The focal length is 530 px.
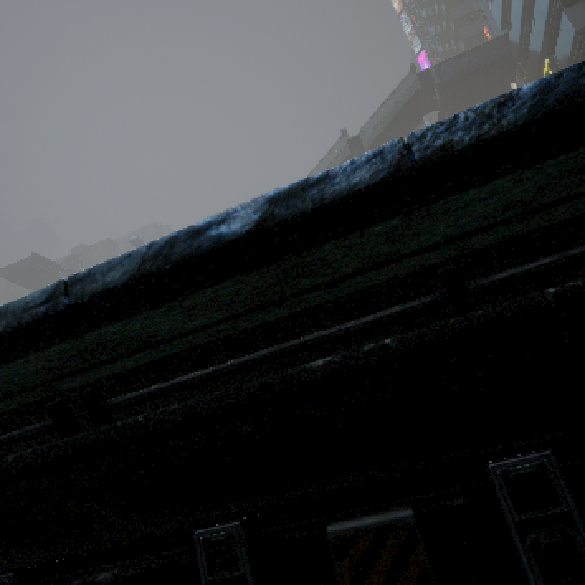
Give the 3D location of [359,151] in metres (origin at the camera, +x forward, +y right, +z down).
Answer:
(43.91, 5.23, -11.50)

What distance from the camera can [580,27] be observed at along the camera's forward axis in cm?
2867

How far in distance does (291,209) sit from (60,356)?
1.54 m

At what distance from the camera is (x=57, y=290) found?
1860 millimetres

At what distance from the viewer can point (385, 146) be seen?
1.62 m

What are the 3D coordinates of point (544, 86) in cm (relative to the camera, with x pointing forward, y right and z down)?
(152, 68, -56)

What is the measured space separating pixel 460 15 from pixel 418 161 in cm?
6886

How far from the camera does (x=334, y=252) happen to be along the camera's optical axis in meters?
2.17

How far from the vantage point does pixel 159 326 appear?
98.0 inches

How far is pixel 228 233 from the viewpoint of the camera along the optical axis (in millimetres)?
1702

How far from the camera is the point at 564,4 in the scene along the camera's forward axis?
98.0 feet

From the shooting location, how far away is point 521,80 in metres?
44.8

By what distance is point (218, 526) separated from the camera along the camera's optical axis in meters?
2.41

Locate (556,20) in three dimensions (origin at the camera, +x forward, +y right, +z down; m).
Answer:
(31.26, 14.59, -15.24)

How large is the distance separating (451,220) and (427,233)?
4.4 inches
